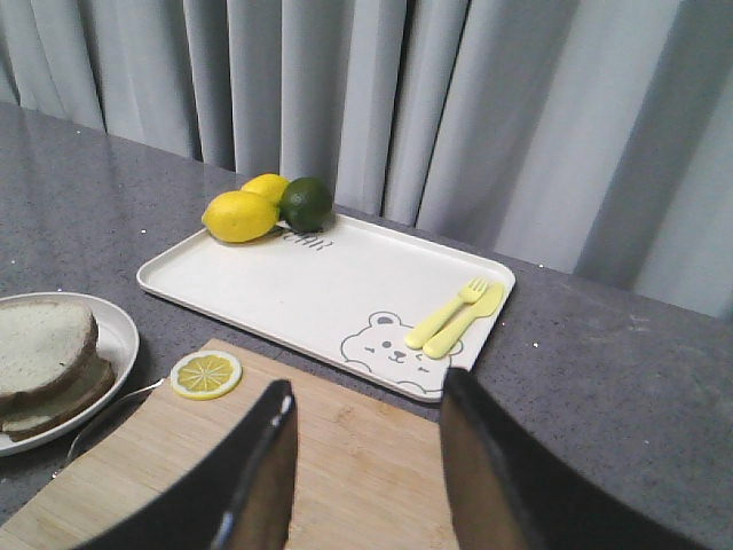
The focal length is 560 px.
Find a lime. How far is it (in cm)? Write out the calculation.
Pixel: (306, 203)
Opposite edges: (288, 222), (324, 186)
Apparent size = √((324 - 288)² + (222 - 186)²) = 51 px
Physical size ≈ 6.8 cm
Distance from the camera = focal length · physical size / apparent size = 560 · 6.8 / 51 = 74.7 cm
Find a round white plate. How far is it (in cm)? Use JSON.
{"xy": [118, 343], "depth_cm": 52.3}
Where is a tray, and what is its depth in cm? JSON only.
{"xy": [337, 295], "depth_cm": 62.9}
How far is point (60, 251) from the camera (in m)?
0.663
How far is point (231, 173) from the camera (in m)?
0.887
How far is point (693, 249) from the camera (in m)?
0.685
